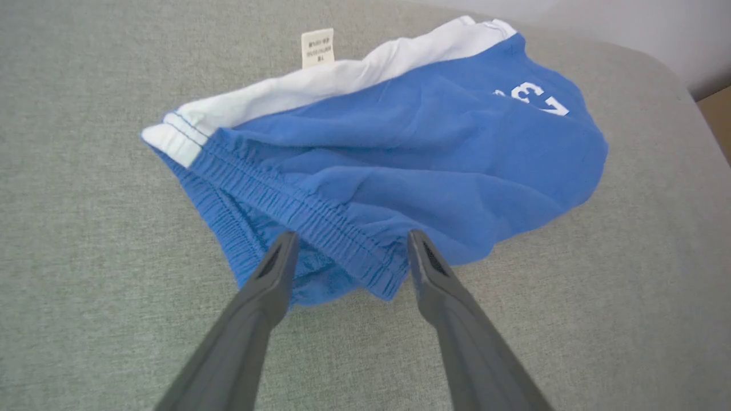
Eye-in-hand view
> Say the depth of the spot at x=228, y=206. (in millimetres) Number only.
132
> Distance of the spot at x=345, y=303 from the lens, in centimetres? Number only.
15.0
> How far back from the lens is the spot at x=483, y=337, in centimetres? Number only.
6.1
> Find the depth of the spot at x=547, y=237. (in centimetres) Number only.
20.2
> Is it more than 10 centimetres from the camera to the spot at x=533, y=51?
yes
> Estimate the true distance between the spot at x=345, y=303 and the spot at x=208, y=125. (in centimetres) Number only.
11.2
